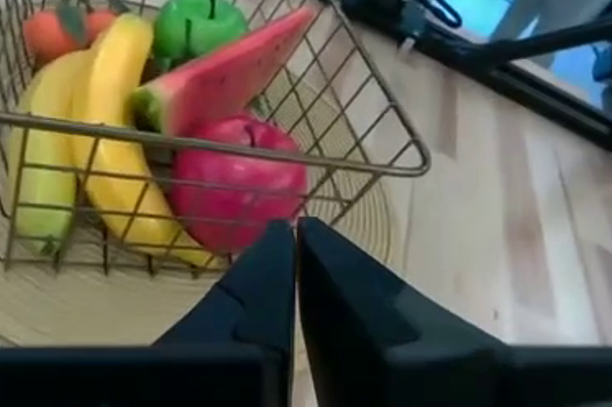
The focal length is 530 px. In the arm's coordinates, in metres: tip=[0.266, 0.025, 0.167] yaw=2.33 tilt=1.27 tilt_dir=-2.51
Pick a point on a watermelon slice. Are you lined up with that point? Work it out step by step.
Watermelon slice: at (225, 71)
Going straight down, the gripper lands: below the picture
Error right in the picture ~ 0.009 m
Error up in the picture ~ 0.204 m
Picture right, in the arm's axes = (cos(yaw), sin(yaw)) = (cos(2.33), sin(2.33)) = (-0.688, 0.725)
Picture up, in the arm's axes = (-sin(yaw), cos(yaw)) = (-0.725, -0.688)
Move = error right * picture right + error up * picture up = 0.009 * (-0.688, 0.725) + 0.204 * (-0.725, -0.688) = (-0.154, -0.134) m
Goal = tip + move = (0.266, 0.025) + (-0.154, -0.134) = (0.112, -0.109) m
Length of the move = sqrt((-0.154)**2 + (-0.134)**2) = 0.204 m
Lined up (within 0.02 m)? 0.204 >= 0.02, so no
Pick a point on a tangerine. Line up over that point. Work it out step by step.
Tangerine: at (56, 27)
Going straight down, the gripper lands: below the picture
Error right in the picture ~ -0.103 m
Error up in the picture ~ 0.268 m
Picture right, in the arm's axes = (cos(yaw), sin(yaw)) = (cos(2.33), sin(2.33)) = (-0.688, 0.725)
Picture up, in the arm's axes = (-sin(yaw), cos(yaw)) = (-0.725, -0.688)
Move = error right * picture right + error up * picture up = -0.103 * (-0.688, 0.725) + 0.268 * (-0.725, -0.688) = (-0.123, -0.259) m
Goal = tip + move = (0.266, 0.025) + (-0.123, -0.259) = (0.143, -0.234) m
Length of the move = sqrt((-0.123)**2 + (-0.259)**2) = 0.287 m
Lined up to begin with (within 0.02 m)? 0.287 >= 0.02, so no
